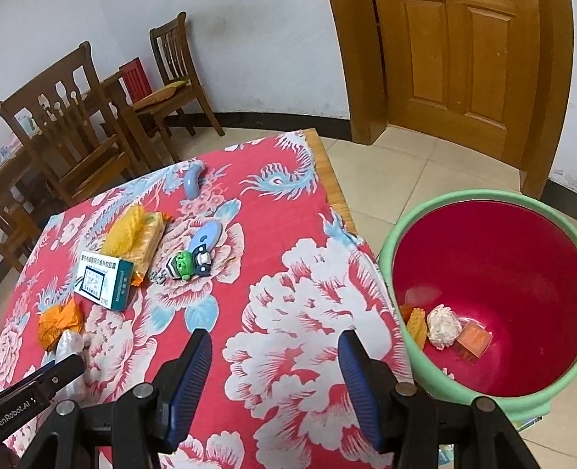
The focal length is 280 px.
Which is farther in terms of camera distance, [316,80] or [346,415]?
[316,80]

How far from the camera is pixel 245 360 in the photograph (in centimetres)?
18.3

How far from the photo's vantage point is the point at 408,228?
27.7 centimetres

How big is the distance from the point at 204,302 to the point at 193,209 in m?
0.138

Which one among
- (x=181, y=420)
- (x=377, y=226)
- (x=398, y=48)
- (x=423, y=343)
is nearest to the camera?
(x=181, y=420)

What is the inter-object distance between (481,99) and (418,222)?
1231mm

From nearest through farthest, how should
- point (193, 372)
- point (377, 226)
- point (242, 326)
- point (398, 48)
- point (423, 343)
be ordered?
point (193, 372) → point (242, 326) → point (423, 343) → point (377, 226) → point (398, 48)

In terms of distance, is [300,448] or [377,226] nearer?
[300,448]

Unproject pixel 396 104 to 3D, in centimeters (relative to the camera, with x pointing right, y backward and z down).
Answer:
(58.6, -133.8, -71.2)

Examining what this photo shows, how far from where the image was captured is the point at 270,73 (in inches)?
54.55

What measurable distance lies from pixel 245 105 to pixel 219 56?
0.375m

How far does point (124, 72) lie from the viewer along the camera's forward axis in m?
1.764

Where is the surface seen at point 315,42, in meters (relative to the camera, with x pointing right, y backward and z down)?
(0.133, -1.105, -0.914)

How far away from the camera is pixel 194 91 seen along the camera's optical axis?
5.084 feet

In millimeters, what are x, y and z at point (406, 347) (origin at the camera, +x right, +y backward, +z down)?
(91, -187, 83)

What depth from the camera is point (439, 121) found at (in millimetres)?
1235

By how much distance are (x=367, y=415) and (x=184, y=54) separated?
1865 mm

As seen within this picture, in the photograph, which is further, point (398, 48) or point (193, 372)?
point (398, 48)

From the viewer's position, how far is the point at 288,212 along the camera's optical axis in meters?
0.281

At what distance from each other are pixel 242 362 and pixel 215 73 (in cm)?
185.0

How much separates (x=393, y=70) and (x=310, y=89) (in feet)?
1.476

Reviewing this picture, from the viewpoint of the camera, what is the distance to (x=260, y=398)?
162 mm

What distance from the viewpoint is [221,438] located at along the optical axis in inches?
5.70
